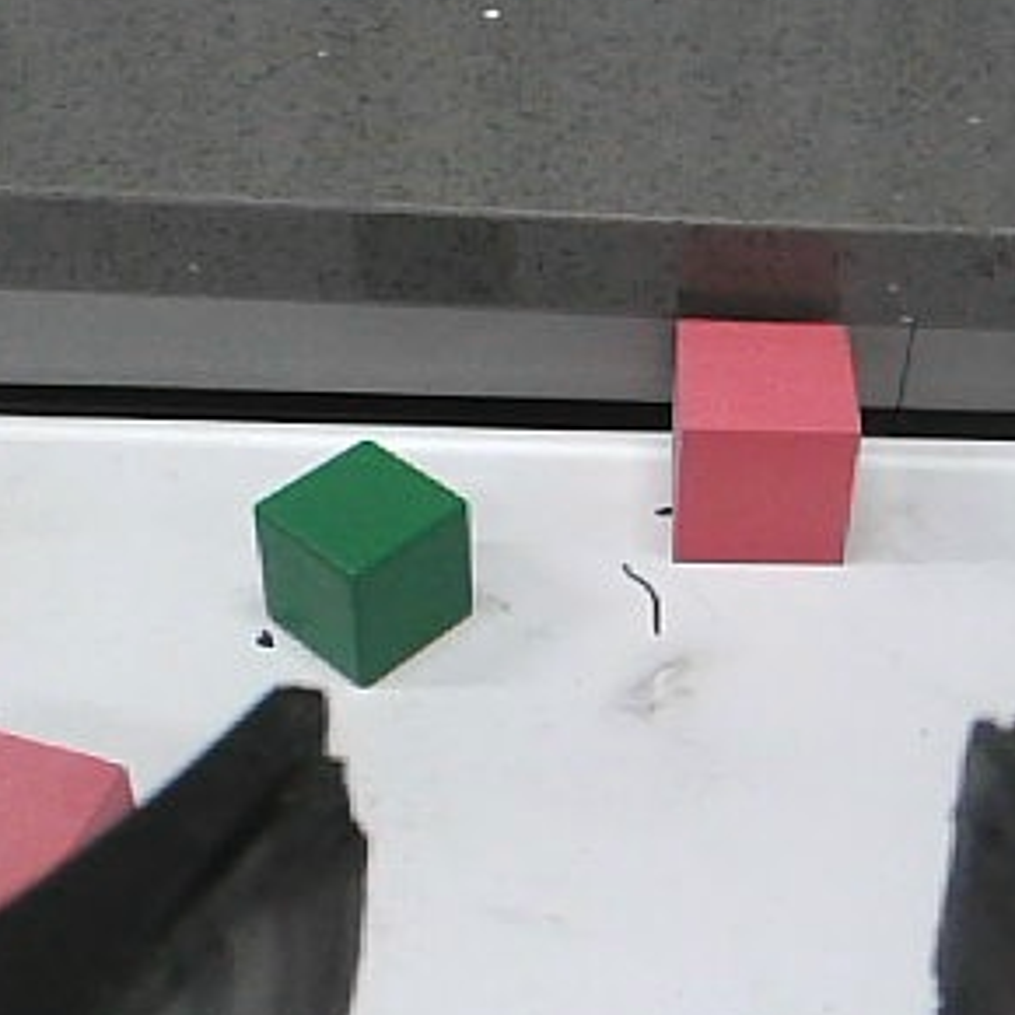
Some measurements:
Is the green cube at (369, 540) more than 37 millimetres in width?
yes
